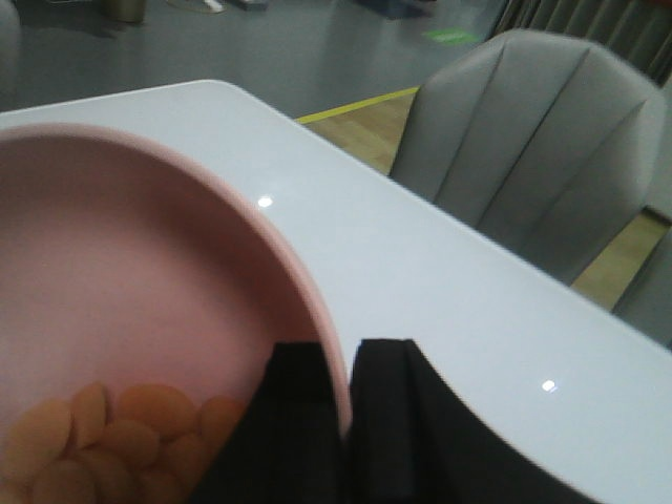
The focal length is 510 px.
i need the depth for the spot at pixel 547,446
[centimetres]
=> around 42.8 cm
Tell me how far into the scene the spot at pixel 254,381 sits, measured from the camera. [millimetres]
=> around 156 mm
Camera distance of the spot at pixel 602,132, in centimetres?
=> around 90.8 cm
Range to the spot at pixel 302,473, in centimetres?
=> around 8.4 cm
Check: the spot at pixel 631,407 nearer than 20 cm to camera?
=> nope
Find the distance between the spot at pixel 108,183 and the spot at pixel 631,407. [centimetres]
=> around 50.9 cm
